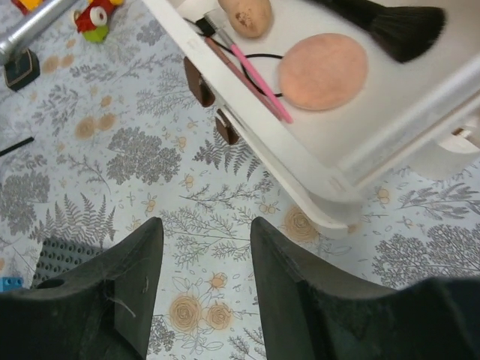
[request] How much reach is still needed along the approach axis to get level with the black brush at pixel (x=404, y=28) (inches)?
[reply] 5
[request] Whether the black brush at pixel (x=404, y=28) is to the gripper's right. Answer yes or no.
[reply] Yes.
